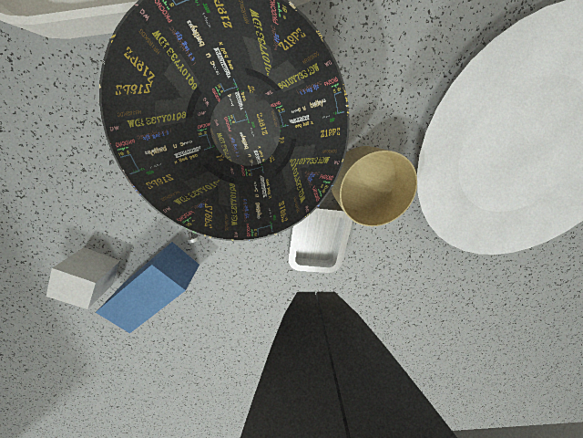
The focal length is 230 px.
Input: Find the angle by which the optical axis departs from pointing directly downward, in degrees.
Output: 24°.
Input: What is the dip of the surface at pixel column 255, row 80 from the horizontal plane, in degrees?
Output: 55°.
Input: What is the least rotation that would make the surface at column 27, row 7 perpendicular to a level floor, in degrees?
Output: 90°.
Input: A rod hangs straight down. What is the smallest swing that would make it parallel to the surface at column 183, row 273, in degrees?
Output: 0°.
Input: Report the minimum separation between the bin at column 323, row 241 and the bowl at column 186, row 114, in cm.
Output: 4 centimetres.
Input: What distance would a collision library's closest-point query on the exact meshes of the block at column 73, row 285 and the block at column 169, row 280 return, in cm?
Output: 1 centimetre.
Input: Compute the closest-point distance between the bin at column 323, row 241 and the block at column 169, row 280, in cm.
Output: 10 centimetres.
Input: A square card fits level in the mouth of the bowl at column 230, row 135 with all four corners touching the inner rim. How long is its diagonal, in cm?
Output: 15 centimetres.
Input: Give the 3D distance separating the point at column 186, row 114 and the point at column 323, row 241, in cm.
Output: 18 centimetres.
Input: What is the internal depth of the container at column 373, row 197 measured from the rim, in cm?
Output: 4 centimetres.
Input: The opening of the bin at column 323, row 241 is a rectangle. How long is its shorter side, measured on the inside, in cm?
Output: 5 centimetres.
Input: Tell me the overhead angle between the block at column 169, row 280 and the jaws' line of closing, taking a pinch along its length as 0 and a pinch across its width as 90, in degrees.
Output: 39°.
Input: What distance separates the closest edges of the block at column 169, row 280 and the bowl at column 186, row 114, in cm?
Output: 8 centimetres.
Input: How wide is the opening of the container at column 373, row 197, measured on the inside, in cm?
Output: 6 centimetres.
